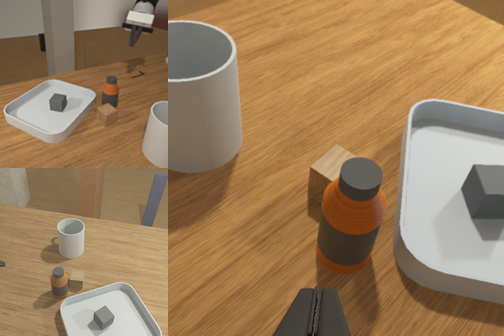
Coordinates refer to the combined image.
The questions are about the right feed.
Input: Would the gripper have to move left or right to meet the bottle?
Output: right
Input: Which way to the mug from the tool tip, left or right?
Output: left
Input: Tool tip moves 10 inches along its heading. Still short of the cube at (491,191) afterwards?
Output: no
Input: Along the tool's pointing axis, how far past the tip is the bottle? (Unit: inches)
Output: 5.2
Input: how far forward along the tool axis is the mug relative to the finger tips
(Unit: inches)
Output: 7.8
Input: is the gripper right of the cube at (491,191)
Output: no
